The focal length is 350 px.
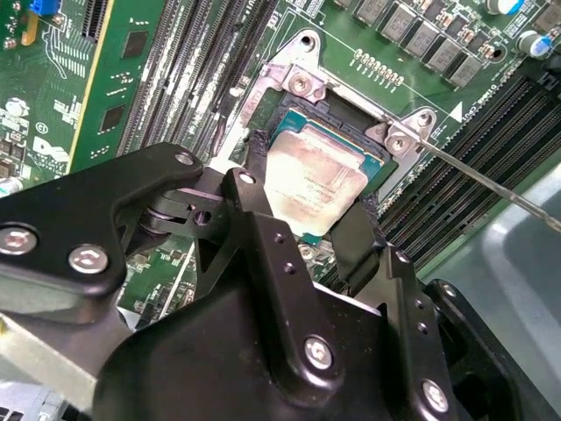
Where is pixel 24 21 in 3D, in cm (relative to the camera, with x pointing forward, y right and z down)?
(11.5, -8.5, -6.3)

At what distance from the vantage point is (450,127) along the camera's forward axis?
14.2cm

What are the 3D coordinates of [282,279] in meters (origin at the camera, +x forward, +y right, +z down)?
(0.073, 0.001, 0.015)

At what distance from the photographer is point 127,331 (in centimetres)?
6.4

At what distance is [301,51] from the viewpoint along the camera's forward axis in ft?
0.417

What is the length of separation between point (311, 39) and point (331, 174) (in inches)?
2.01

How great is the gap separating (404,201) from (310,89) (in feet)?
0.221

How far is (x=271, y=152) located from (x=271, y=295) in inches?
3.10

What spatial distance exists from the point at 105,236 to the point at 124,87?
0.258ft

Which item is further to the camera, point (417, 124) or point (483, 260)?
point (483, 260)

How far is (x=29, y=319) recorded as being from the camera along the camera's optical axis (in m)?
0.057

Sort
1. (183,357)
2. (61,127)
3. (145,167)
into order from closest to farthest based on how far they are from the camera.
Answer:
(183,357) < (145,167) < (61,127)

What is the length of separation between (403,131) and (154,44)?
10.0 centimetres

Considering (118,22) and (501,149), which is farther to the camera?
(501,149)

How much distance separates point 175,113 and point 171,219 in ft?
0.195

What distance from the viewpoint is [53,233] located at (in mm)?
62

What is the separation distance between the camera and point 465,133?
14.3cm

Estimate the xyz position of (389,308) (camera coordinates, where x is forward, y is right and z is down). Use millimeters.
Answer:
(93, 30, 27)

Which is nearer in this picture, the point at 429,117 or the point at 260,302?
the point at 260,302

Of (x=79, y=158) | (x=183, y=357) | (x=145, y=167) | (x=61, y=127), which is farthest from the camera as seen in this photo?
(x=61, y=127)

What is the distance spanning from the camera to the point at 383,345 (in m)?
0.082

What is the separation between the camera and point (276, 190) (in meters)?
0.146

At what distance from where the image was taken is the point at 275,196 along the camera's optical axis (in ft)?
0.486
